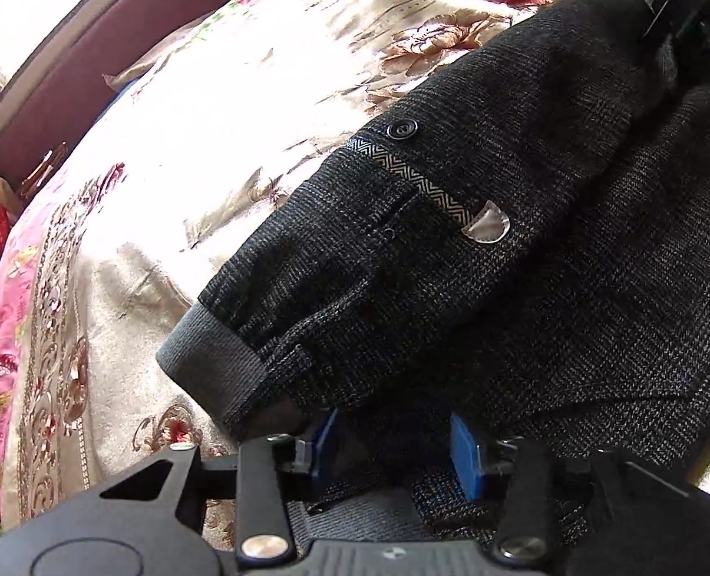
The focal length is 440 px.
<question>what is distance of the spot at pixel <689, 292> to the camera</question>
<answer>126 mm</answer>
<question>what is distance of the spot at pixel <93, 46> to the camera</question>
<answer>1542 mm</answer>
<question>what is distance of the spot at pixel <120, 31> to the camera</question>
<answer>1559 mm</answer>
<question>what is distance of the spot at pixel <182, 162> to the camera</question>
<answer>377 mm</answer>
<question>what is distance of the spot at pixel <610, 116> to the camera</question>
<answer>171 mm</answer>
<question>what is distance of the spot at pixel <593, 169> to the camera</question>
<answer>164 mm</answer>
